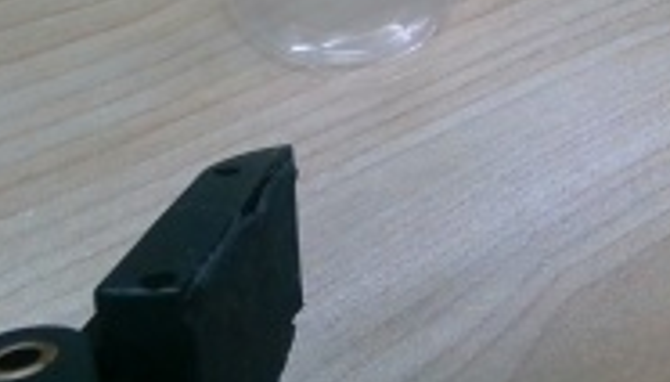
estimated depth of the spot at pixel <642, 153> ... 15 centimetres
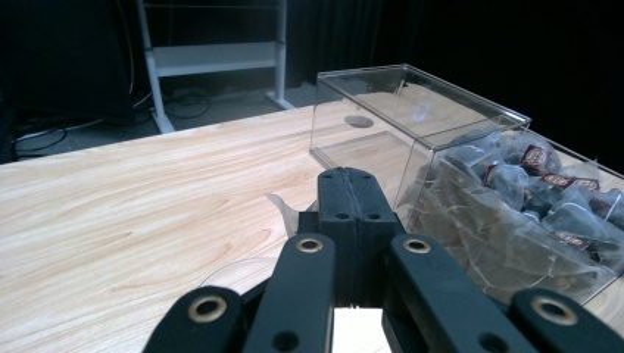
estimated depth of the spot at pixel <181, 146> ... 43 centimetres
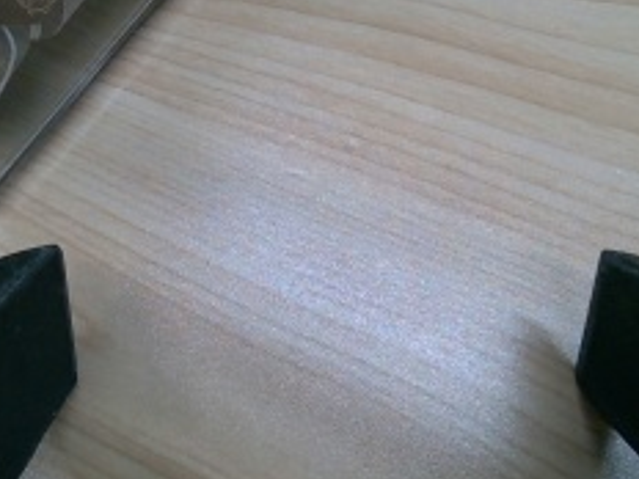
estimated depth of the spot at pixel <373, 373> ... 10 centimetres
